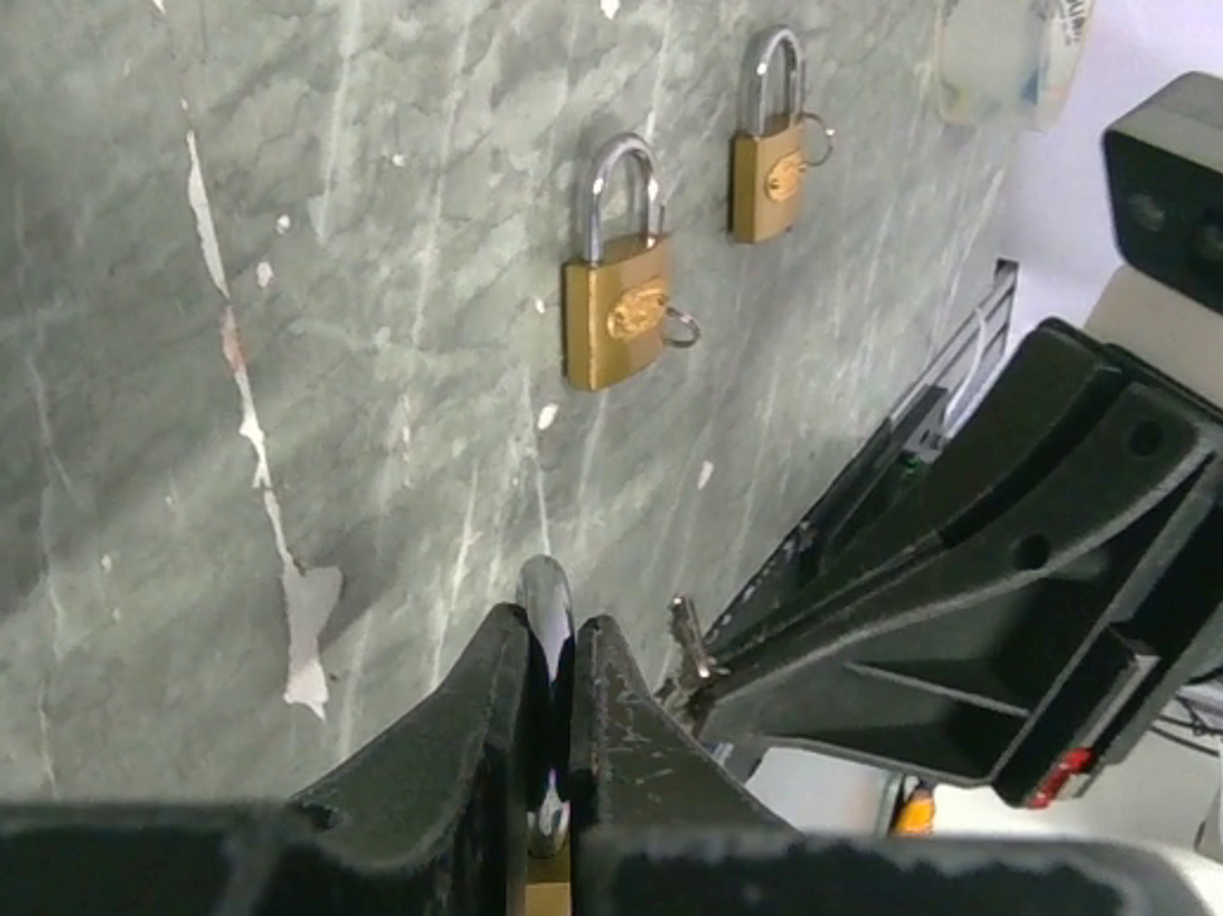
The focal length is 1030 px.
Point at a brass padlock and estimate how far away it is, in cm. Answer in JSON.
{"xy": [618, 311], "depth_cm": 24.5}
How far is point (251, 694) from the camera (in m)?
0.192
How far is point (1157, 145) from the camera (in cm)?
21.2
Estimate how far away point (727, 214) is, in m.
0.308
